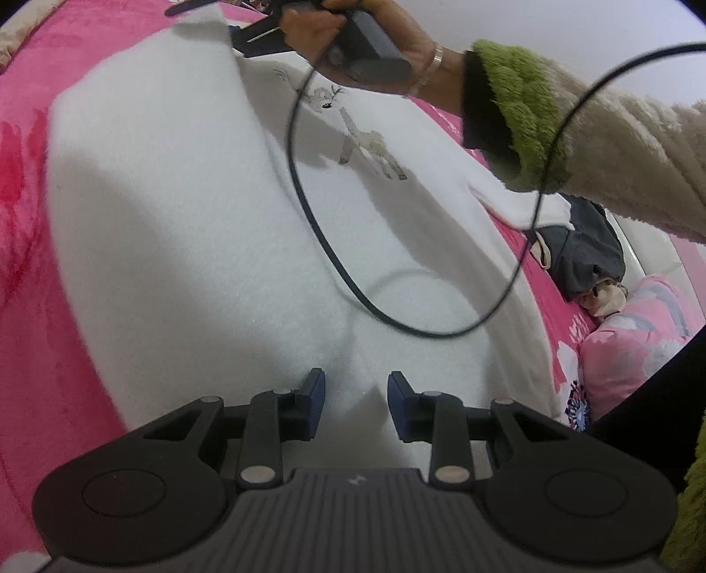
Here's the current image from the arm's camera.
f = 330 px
### What is the depth value of point (407, 212)?
A. 11.0in
B. 24.1in
A

### Depth reading at point (384, 359)?
A. 4.3in
B. 12.6in
C. 21.5in
D. 7.4in
D

### Tell me the distance from the camera to point (135, 422).
A. 2.0in
B. 4.0in
B

### Is point (303, 31) further away from the camera than point (288, 372)?
A. Yes
B. No
A

### Estimate the real-world distance between point (407, 212) and point (384, 359).
A. 1.3in
B. 3.5in
C. 2.1in
D. 5.8in
D

### Need depth of point (522, 212) from the camera.
A. 20.9in
B. 10.5in
C. 41.4in
A

